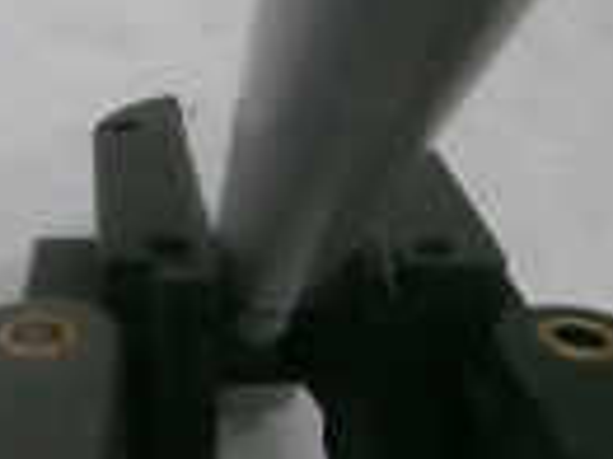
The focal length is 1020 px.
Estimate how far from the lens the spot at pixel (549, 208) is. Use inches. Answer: 6.4
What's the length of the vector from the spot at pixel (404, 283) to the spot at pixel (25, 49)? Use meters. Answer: 0.065
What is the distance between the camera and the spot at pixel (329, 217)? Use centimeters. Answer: 7.2
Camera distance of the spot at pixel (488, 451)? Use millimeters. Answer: 82
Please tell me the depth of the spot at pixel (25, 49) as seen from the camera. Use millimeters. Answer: 125
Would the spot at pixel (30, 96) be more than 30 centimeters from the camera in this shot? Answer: nope
